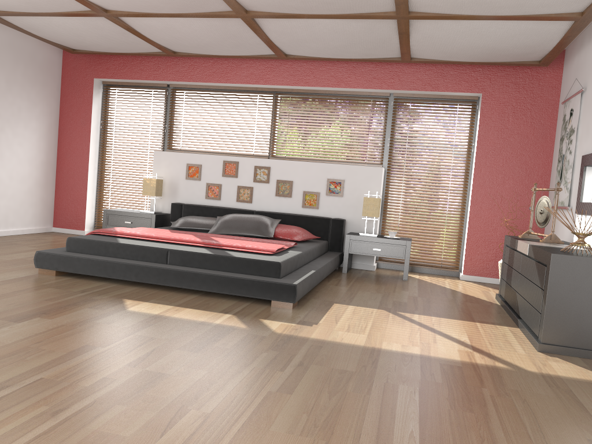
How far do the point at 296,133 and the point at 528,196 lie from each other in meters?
2.80

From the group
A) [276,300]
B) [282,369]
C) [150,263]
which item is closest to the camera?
[282,369]

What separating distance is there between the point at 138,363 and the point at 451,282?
4.03m

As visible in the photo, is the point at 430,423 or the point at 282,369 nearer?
the point at 430,423

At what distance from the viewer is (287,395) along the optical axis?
7.02 ft

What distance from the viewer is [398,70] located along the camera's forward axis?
19.4 feet

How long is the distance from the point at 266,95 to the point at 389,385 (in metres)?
4.81

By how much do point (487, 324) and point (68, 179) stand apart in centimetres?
567

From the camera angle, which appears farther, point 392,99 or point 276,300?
point 392,99

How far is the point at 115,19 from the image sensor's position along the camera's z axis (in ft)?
16.5

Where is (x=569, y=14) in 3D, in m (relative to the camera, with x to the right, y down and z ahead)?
(2.10, -1.59, 3.94)

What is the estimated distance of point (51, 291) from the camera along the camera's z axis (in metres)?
3.61

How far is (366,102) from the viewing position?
6233 millimetres

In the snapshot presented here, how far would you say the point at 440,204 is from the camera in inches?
237

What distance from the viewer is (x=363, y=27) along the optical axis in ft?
15.1

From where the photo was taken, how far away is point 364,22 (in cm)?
450

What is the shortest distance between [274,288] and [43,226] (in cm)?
455

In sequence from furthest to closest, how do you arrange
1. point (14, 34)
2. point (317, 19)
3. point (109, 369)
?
point (14, 34), point (317, 19), point (109, 369)

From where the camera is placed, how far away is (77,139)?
690 centimetres

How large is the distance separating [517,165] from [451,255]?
4.08 feet

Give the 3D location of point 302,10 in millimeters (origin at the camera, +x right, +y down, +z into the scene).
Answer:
(51, -1766, 4274)

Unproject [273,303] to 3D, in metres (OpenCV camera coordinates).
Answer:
(-0.17, 0.59, 3.72)

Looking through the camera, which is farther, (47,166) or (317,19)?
(47,166)
